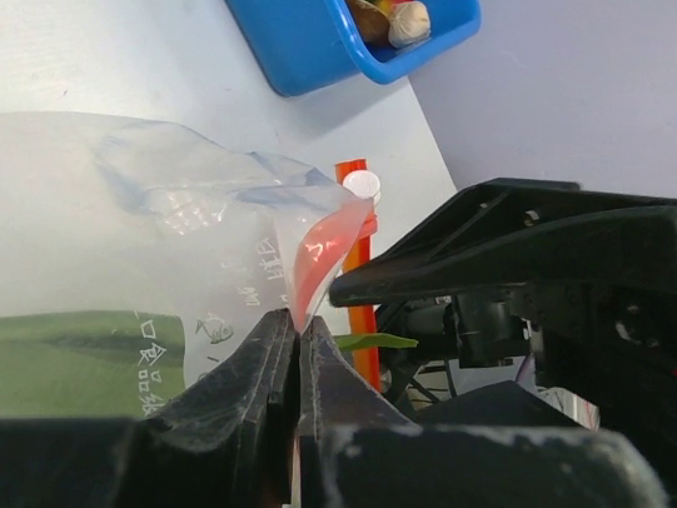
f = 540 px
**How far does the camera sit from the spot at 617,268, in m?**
0.157

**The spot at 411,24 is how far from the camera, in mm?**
599

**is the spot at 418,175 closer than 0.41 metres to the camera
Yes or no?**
No.

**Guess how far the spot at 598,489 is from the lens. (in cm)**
3.2

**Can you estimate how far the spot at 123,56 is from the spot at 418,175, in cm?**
41.4

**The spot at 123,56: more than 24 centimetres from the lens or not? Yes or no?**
Yes.

